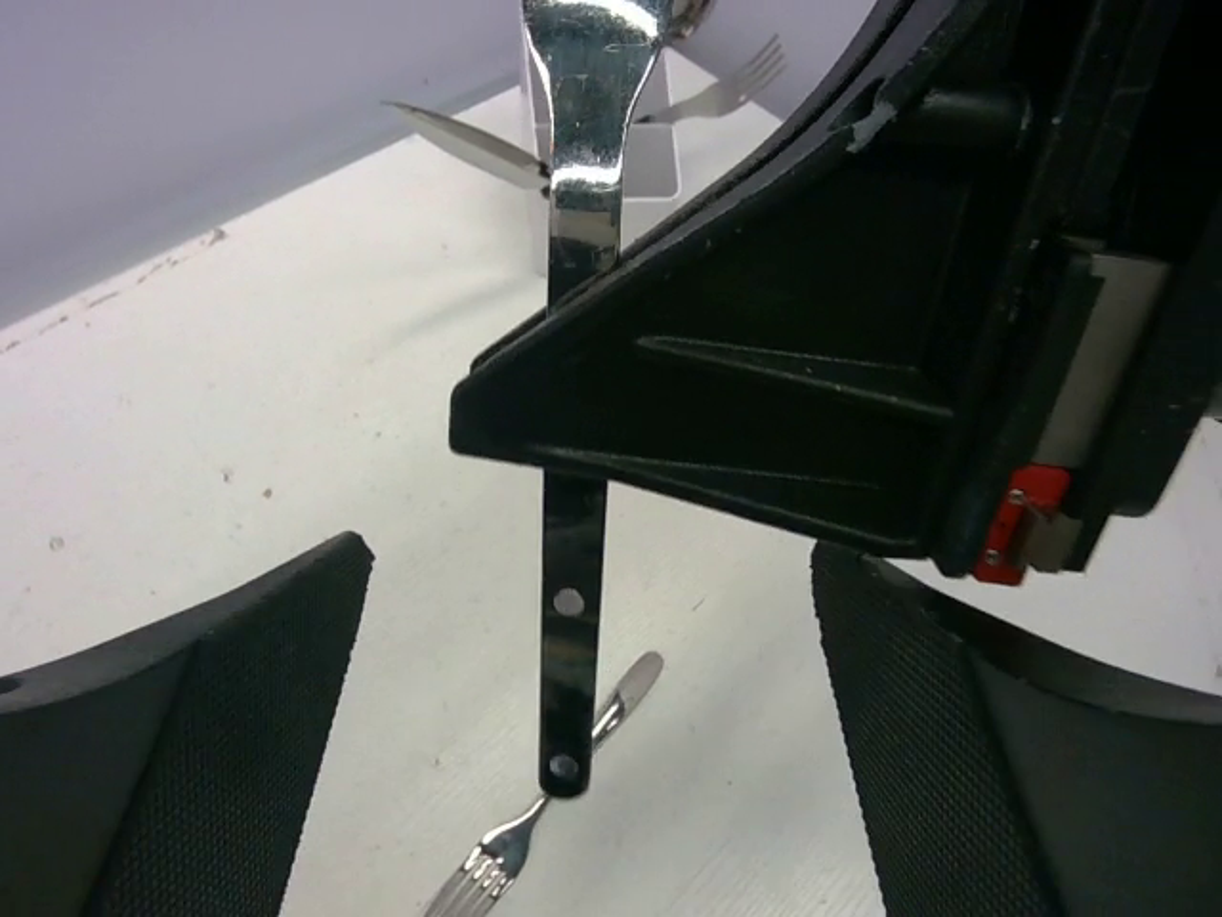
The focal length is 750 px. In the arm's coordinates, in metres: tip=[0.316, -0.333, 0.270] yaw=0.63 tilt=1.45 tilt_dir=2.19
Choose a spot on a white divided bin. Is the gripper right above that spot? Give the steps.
White divided bin: at (652, 153)
Spot straight below the gripper: (582, 587)
Error right in the image ≈ 0.044 m
Error up in the image ≈ 0.398 m
Image right, in the arm's axes = (cos(yaw), sin(yaw)) = (cos(0.63), sin(0.63)) = (0.808, 0.589)
Image up, in the arm's axes = (-sin(yaw), cos(yaw)) = (-0.589, 0.808)
Move = error right × image right + error up × image up = 0.044 × (0.808, 0.589) + 0.398 × (-0.589, 0.808) = (-0.199, 0.348) m
Target = tip + move = (0.316, -0.333) + (-0.199, 0.348) = (0.117, 0.015) m
Distance to move = √((-0.199)² + 0.348²) = 0.401 m
Lined up (within 0.02 m)? 0.401 ≥ 0.02, so no
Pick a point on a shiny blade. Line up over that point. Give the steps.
Shiny blade: at (464, 142)
Spot straight below the gripper: (582, 587)
Error right in the image ≈ -0.069 m
Error up in the image ≈ 0.321 m
Image right, in the arm's axes = (cos(yaw), sin(yaw)) = (cos(0.63), sin(0.63)) = (0.808, 0.589)
Image up, in the arm's axes = (-sin(yaw), cos(yaw)) = (-0.589, 0.808)
Move = error right × image right + error up × image up = -0.069 × (0.808, 0.589) + 0.321 × (-0.589, 0.808) = (-0.245, 0.219) m
Target = tip + move = (0.316, -0.333) + (-0.245, 0.219) = (0.071, -0.114) m
Distance to move = √((-0.245)² + 0.219²) = 0.329 m
Lined up already (within 0.02 m)? 0.329 ≥ 0.02, so no
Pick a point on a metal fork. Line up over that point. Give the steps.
Metal fork: at (749, 81)
Spot straight below the gripper: (582, 587)
Error right in the image ≈ 0.097 m
Error up in the image ≈ 0.391 m
Image right, in the arm's axes = (cos(yaw), sin(yaw)) = (cos(0.63), sin(0.63)) = (0.808, 0.589)
Image up, in the arm's axes = (-sin(yaw), cos(yaw)) = (-0.589, 0.808)
Move = error right × image right + error up × image up = 0.097 × (0.808, 0.589) + 0.391 × (-0.589, 0.808) = (-0.152, 0.373) m
Target = tip + move = (0.316, -0.333) + (-0.152, 0.373) = (0.164, 0.040) m
Distance to move = √((-0.152)² + 0.373²) = 0.403 m
Lined up already (within 0.02 m)? 0.403 ≥ 0.02, so no
